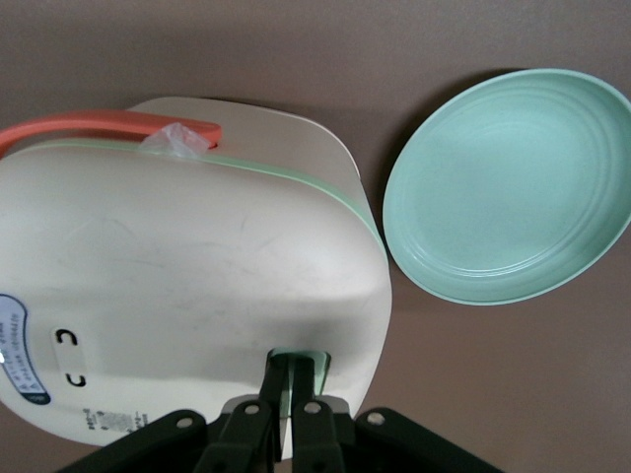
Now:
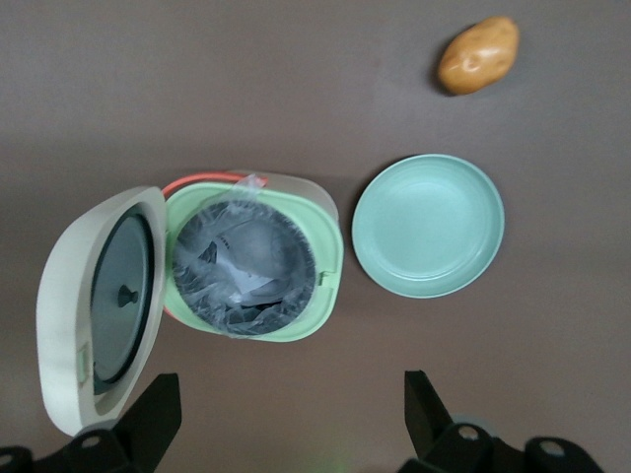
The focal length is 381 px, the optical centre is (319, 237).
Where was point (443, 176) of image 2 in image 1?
[549, 110]
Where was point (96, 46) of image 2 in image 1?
out of view
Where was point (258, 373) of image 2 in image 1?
hidden
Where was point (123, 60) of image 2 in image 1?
out of view
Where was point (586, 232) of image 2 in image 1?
out of view
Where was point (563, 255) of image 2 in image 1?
out of view
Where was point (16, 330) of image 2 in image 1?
out of view
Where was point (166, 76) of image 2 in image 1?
out of view
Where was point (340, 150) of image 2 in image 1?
[367, 58]
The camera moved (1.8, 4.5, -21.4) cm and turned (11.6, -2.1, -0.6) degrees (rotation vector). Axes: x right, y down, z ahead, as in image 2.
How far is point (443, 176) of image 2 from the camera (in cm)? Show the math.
Match in image 1: (549, 110)
Lens distortion: small
With the camera's turn undone = (549, 110) rotated by (-11.6, 2.1, 0.6) degrees = (559, 192)
Shift in x = 559 − 443 = 116 px
Pixels from centre = 559 − 319 = 240 px
Depth = (focal length × move right − pixels from centre × move ahead) / shift = (381 × 1.8 − 240 × (-21.4)) / 116 = (685.8 − (-5136)) / 116 = 5821.8 / 116 = 50.2 cm
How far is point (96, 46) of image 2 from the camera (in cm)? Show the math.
Match in image 1: out of view, so can't triangulate
Depth by eye ≈ 47.9 cm
